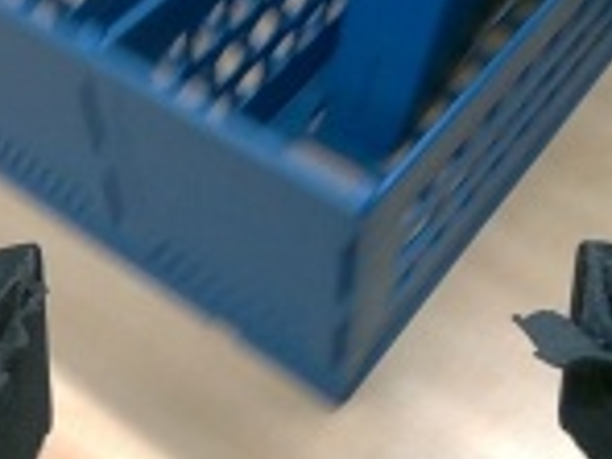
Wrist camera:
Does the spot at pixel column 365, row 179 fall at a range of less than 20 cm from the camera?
no
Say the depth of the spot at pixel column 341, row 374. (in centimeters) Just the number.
24.9
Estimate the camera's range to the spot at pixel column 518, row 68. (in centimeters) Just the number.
23.2
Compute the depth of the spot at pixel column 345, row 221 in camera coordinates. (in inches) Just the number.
7.6
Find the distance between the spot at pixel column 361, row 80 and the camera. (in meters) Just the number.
0.292
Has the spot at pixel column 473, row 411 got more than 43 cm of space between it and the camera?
no
